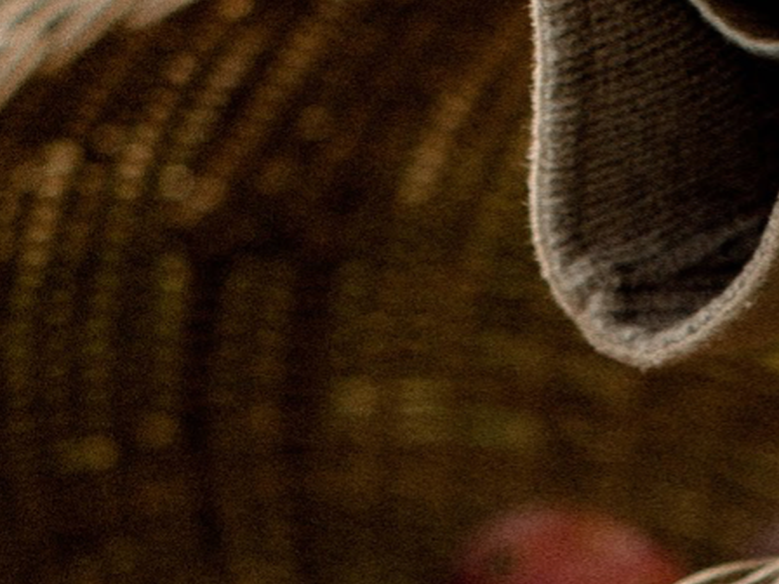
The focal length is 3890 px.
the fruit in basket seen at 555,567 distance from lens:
135.1cm
